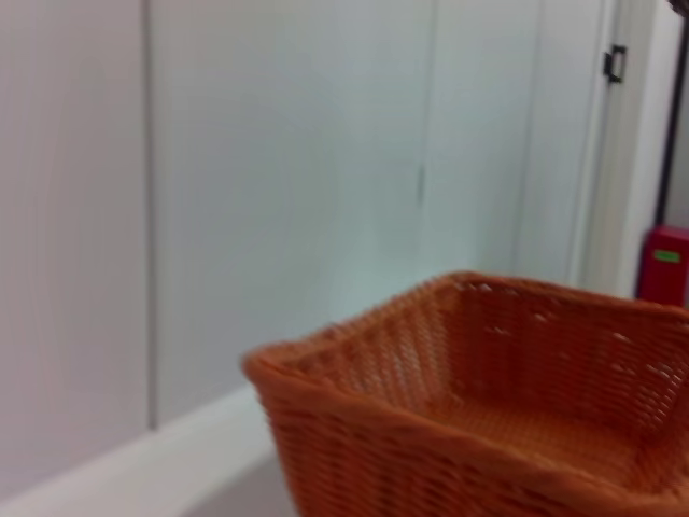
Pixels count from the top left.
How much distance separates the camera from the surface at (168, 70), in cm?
about 39.7 cm
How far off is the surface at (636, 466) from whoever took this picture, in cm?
about 41.1 cm
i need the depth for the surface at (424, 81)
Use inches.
about 27.2 in
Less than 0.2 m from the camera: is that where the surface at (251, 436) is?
nope
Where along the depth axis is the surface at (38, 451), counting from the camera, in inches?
about 14.3 in
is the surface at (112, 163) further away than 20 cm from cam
yep
